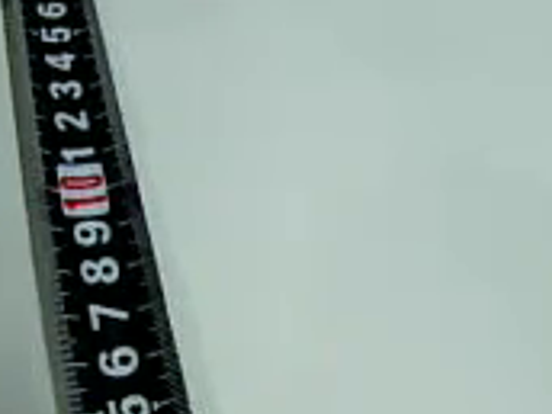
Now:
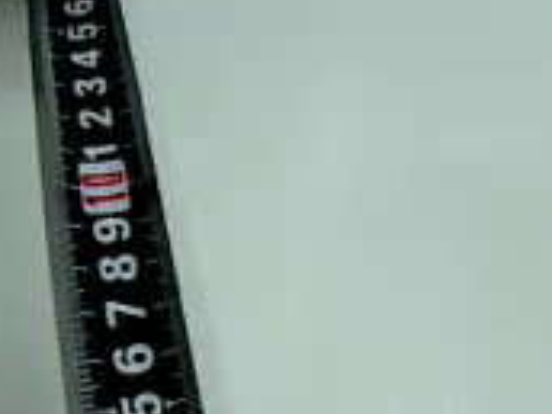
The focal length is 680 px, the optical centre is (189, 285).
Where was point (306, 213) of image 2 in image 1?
[248, 89]
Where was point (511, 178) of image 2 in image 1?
[442, 57]
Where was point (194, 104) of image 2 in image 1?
[145, 8]
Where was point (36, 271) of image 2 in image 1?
[3, 150]
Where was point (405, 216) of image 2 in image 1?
[341, 89]
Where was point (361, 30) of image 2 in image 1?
out of view
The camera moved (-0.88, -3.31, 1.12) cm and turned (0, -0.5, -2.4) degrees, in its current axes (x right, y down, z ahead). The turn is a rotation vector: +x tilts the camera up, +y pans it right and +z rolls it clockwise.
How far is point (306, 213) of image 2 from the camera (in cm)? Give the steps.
Same point in image 1: (248, 89)
Lens distortion: too large to triangulate
Estimated depth ≈ 16.0 cm
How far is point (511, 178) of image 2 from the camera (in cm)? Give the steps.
Same point in image 1: (442, 57)
Lens distortion: too large to triangulate
Estimated depth ≈ 16.3 cm
